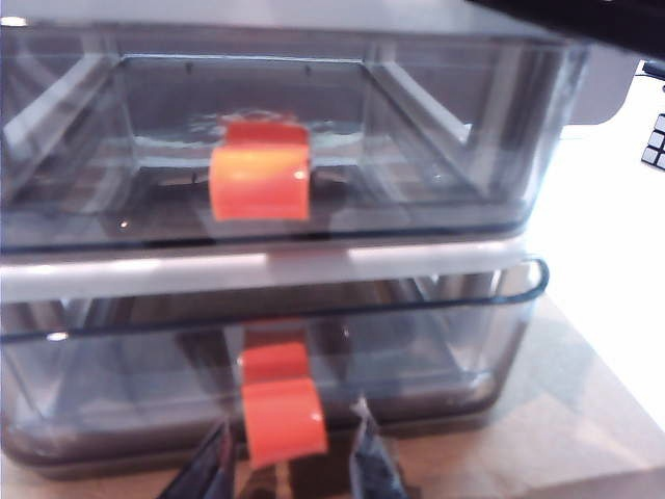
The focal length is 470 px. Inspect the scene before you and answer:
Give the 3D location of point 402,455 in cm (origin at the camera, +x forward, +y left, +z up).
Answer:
(12.7, -1.6, -5.5)

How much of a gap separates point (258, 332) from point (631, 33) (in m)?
0.090

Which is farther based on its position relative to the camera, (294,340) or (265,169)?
(294,340)

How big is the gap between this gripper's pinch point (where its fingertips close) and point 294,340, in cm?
2.4

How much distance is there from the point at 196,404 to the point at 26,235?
5.5 cm

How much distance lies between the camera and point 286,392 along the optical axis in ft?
0.332

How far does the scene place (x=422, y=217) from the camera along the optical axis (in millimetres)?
104

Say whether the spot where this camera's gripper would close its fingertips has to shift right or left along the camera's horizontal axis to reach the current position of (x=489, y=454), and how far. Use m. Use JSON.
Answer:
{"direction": "right", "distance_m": 0.050}

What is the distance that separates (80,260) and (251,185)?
0.036m

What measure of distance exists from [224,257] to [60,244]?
30 mm

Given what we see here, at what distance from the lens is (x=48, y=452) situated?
0.112 m

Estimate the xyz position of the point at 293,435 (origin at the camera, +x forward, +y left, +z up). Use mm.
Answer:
(97, 10, -38)

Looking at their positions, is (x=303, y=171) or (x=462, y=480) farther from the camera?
(x=462, y=480)

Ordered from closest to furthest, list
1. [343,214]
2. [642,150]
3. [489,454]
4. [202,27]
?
1. [202,27]
2. [343,214]
3. [489,454]
4. [642,150]

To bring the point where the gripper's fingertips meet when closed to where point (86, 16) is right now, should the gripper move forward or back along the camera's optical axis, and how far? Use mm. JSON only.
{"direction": "back", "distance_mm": 20}

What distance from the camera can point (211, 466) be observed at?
0.082m

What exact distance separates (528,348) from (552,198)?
0.376m

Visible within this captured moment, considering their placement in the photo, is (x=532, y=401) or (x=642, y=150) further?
(x=642, y=150)

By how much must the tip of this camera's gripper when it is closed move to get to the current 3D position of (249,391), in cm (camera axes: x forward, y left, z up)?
(0.6, 1.0, 0.8)

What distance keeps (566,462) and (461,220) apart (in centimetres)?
7.7

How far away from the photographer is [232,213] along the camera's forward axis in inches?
3.45

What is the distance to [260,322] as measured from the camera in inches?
4.31

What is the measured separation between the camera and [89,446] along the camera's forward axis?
0.114m

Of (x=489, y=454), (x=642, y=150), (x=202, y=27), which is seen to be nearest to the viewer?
(x=202, y=27)

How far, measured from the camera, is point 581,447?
0.134 metres

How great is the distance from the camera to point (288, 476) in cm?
12.0

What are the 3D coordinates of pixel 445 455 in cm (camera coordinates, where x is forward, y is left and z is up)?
(12.8, -2.8, -5.5)
